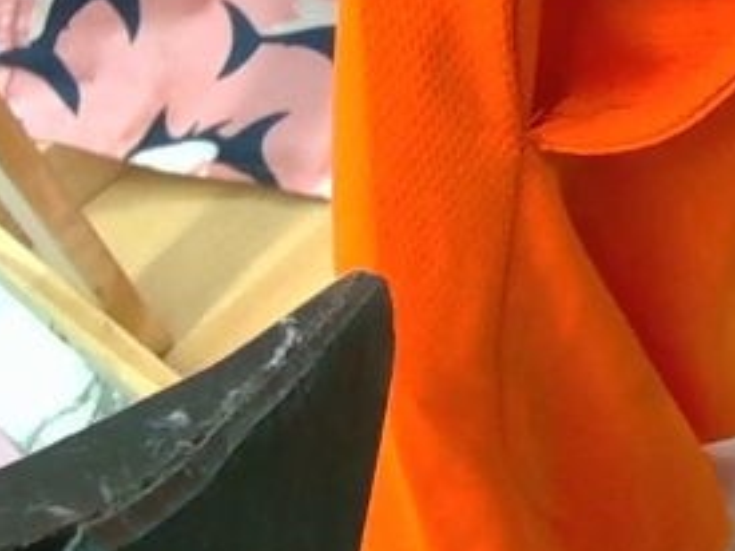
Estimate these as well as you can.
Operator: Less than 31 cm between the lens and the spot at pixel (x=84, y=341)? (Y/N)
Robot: N
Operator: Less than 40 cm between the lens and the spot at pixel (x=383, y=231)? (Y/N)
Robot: Y
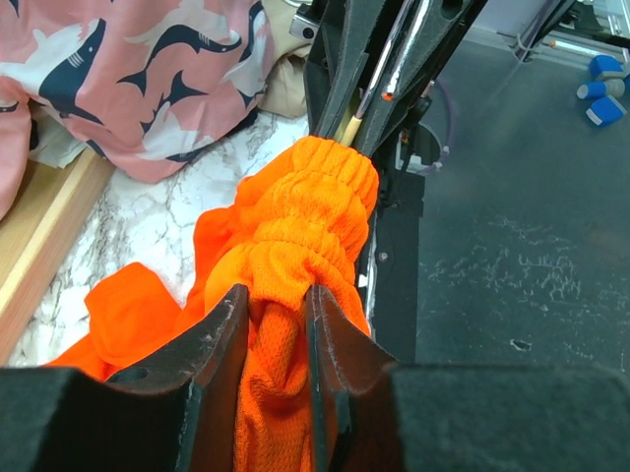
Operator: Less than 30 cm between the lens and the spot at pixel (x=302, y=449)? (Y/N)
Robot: Y
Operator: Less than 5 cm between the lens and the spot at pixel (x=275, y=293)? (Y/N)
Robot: N
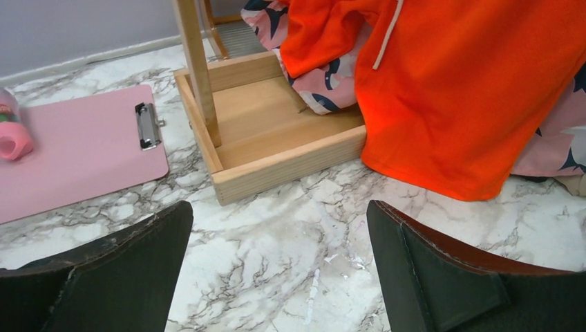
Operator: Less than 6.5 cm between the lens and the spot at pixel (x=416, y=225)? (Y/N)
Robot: N
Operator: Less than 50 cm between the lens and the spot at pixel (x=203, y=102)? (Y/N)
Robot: Y
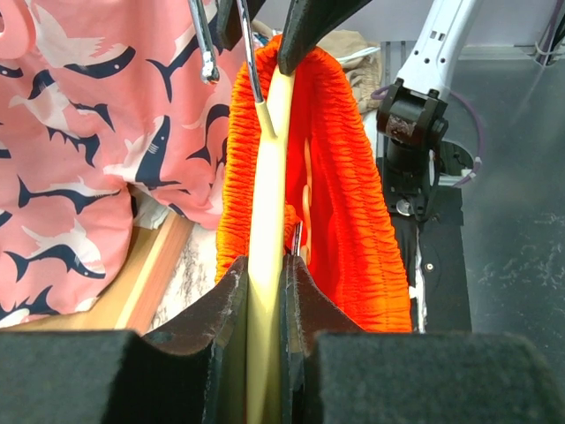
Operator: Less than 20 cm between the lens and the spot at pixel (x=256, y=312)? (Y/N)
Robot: Y
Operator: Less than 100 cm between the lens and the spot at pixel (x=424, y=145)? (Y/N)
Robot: Y
